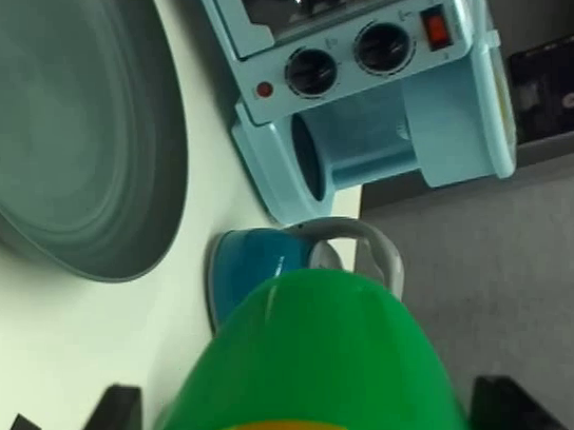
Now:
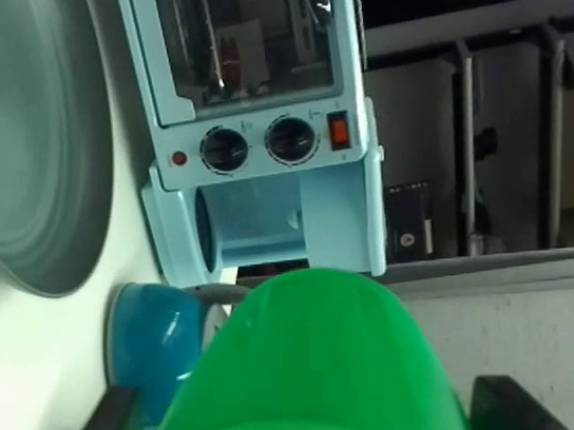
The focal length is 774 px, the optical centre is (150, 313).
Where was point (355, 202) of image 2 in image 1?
[465, 102]
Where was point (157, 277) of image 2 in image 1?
[262, 217]
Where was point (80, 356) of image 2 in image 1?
[180, 318]
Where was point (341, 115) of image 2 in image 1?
[436, 10]
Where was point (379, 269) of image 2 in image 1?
[505, 168]
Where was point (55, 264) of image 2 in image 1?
[133, 238]
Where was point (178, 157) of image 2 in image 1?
[264, 88]
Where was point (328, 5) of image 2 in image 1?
out of view
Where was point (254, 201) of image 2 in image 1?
[362, 113]
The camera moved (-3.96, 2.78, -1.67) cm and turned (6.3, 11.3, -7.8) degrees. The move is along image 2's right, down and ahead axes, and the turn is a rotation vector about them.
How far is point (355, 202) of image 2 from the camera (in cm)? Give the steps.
Match in image 1: (465, 102)
Lens distortion: small
Without the rotation = (465, 102) rotated by (-6.3, -11.3, 7.8) degrees = (312, 232)
Shift in x = 312 − 355 = -43 px
Pixels from centre = 312 − 150 = 162 px
Depth = (focal length × move right − pixels from centre × move ahead) / shift = (774 × (-3.96) − 162 × (-1.67)) / (-43) = (-3065.04 − (-270.54)) / (-43) = -2794.5 / (-43) = 65.0 cm
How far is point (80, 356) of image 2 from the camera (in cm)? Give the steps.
Match in image 1: (180, 318)
Lens distortion: small
Without the rotation = (180, 318) rotated by (-6.3, -11.3, 7.8) degrees = (19, 398)
Shift in x = 19 − 80 = -61 px
Pixels from centre = 19 − 150 = -131 px
Depth = (focal length × move right − pixels from centre × move ahead) / shift = (774 × (-3.96) − (-131) × (-1.67)) / (-61) = (-3065.04 − 218.77) / (-61) = -3283.81 / (-61) = 53.8 cm
